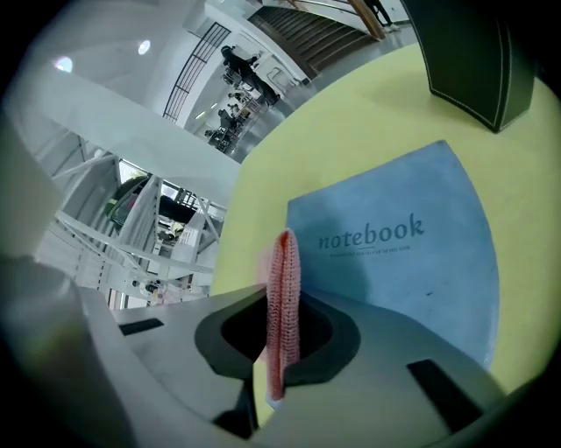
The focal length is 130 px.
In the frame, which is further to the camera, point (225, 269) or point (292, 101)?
point (292, 101)

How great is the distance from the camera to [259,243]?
0.179 meters

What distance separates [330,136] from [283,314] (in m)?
0.206

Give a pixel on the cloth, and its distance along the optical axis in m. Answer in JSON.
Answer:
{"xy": [282, 289], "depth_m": 0.091}

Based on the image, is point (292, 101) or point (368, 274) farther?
point (292, 101)

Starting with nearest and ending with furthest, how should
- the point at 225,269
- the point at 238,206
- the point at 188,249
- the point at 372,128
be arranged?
the point at 372,128, the point at 225,269, the point at 238,206, the point at 188,249

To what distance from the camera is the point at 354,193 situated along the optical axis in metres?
0.094

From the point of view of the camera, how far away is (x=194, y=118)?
4947 mm

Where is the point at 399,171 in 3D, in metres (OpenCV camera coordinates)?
(0.082, -0.034, 0.072)

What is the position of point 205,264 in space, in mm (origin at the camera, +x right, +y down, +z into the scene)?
(-1221, 711, 1889)

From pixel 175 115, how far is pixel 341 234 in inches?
322.27

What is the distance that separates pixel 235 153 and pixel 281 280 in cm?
331.8

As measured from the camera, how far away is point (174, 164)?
58.9 cm

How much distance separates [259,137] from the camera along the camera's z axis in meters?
1.920

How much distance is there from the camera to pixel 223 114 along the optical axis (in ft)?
12.432

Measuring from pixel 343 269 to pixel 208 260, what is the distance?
2.209m

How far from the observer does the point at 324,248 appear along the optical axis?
3.82 inches

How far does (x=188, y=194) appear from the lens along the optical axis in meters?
3.260

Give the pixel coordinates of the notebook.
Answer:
(412,262)
